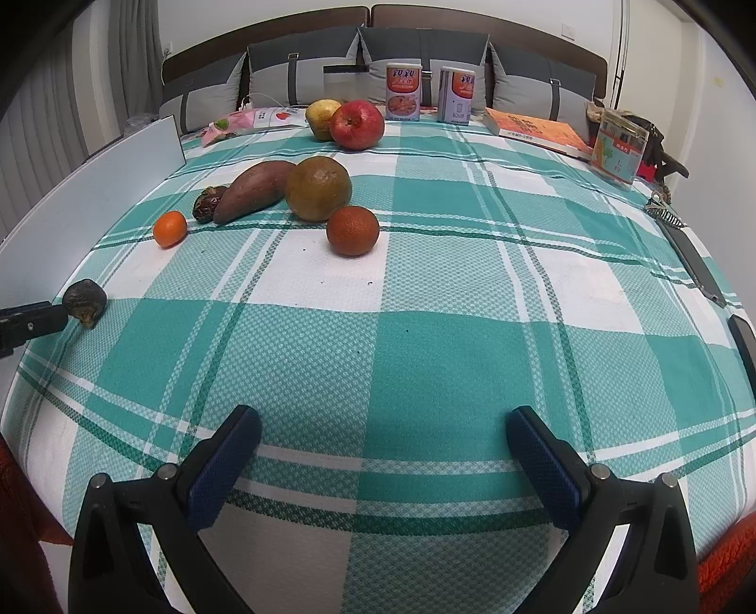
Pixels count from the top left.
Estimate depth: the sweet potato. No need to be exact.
20 cm.
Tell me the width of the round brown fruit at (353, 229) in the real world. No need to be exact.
3 cm.
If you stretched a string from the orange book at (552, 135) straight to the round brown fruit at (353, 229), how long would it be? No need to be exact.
52 cm.
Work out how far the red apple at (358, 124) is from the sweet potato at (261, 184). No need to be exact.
16 cm.
